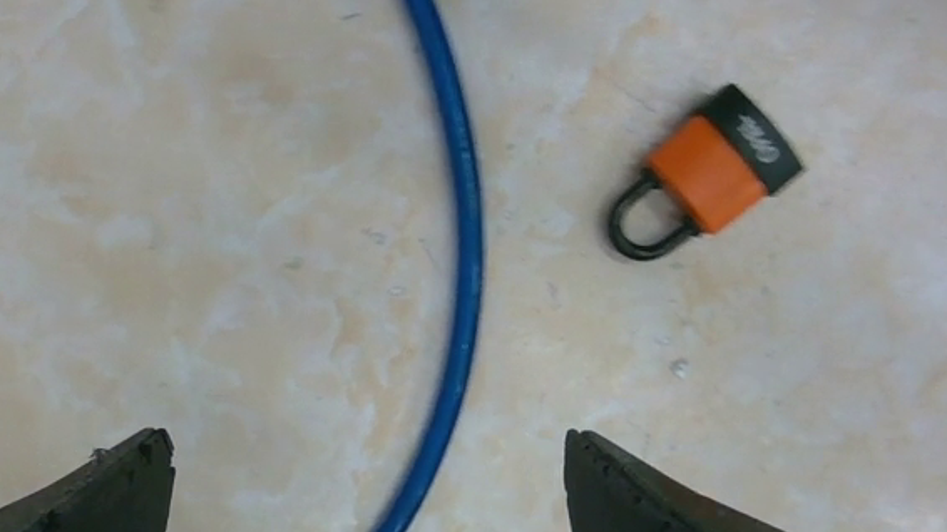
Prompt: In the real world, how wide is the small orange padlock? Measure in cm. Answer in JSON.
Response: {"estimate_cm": 4.1}

